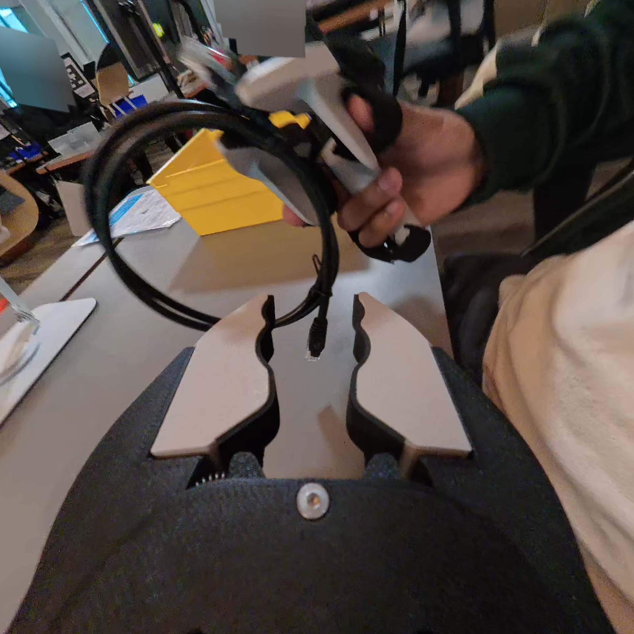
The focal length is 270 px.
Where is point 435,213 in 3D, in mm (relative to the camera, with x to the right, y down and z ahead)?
(96, -83, 216)

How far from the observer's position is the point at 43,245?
321.9cm

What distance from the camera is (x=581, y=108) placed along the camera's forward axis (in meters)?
0.222

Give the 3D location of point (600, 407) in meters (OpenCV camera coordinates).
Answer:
(0.146, 0.047, 0.138)

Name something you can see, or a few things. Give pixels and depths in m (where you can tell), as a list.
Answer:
- cable (107, 239)
- yellow bin (212, 193): 0.385 m

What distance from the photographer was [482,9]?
1.396m

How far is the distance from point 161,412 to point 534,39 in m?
0.398

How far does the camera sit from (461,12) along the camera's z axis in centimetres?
143.1

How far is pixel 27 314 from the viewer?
0.412m

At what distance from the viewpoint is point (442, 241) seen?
131.8 centimetres

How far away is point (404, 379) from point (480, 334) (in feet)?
0.721

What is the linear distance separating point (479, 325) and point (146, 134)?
28.8cm

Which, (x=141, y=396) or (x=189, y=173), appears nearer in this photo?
(x=141, y=396)

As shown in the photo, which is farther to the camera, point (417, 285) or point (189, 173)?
point (189, 173)

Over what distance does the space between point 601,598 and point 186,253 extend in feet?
1.730

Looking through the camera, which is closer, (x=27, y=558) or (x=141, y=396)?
(x=141, y=396)

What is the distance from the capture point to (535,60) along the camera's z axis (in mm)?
213

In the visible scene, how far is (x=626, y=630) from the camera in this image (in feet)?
0.425
